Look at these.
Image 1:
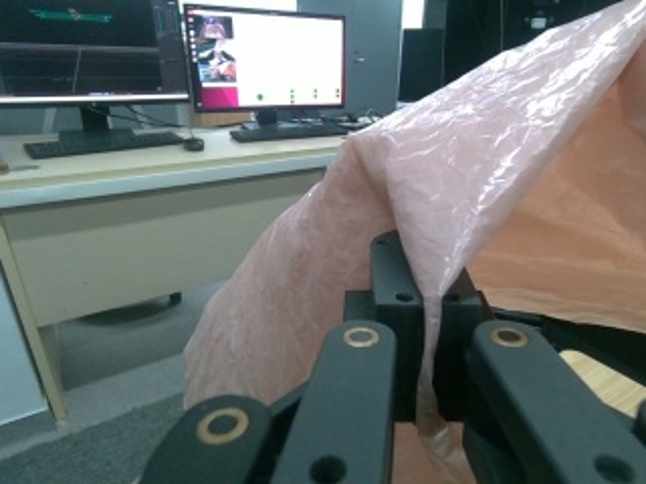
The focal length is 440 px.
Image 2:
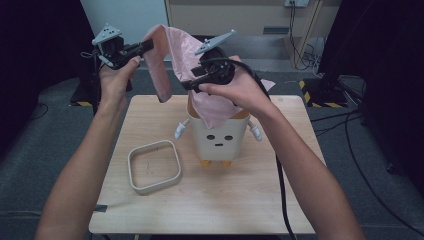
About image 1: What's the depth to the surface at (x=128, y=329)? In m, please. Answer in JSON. {"result_m": 1.78}
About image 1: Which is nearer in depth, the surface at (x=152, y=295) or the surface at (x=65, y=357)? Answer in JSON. {"result": "surface at (x=152, y=295)"}
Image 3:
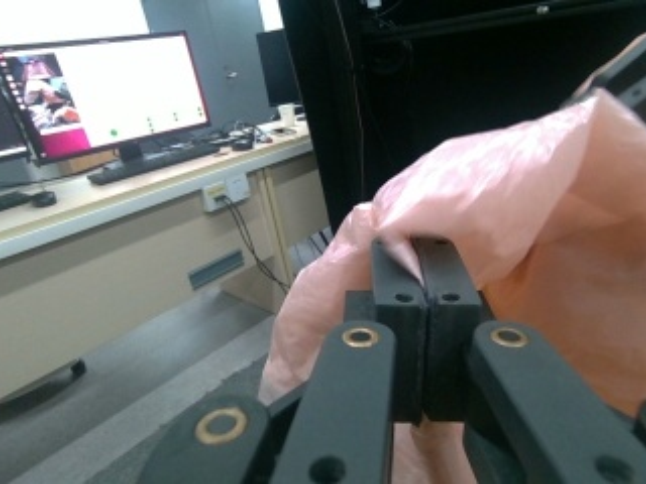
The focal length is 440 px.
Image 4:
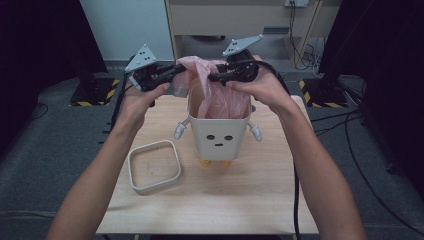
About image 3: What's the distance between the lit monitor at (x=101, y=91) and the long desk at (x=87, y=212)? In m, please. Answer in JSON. {"result_m": 0.54}
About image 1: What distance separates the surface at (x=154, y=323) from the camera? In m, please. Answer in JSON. {"result_m": 1.81}
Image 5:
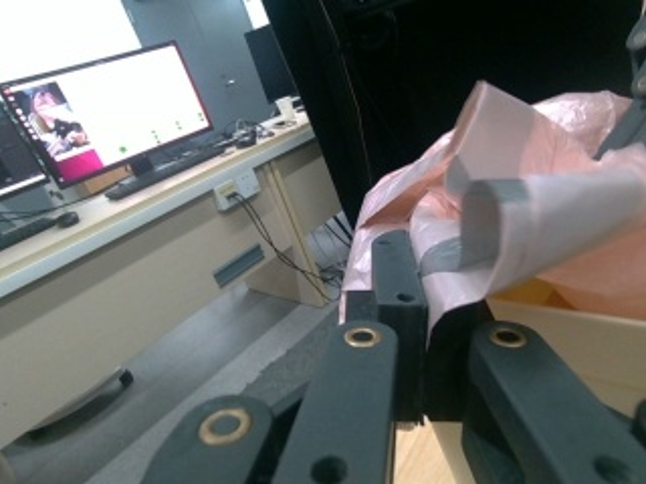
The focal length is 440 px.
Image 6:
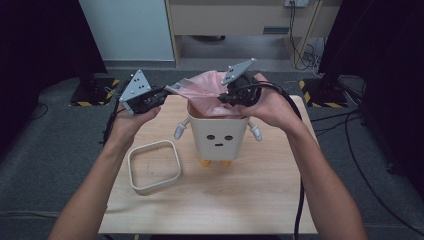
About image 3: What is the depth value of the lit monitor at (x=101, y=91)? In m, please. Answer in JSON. {"result_m": 1.54}
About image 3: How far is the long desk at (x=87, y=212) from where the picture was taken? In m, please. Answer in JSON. {"result_m": 1.23}
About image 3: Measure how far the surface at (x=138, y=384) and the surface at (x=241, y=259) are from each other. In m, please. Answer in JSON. {"result_m": 0.59}
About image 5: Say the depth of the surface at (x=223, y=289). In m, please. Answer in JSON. {"result_m": 1.58}
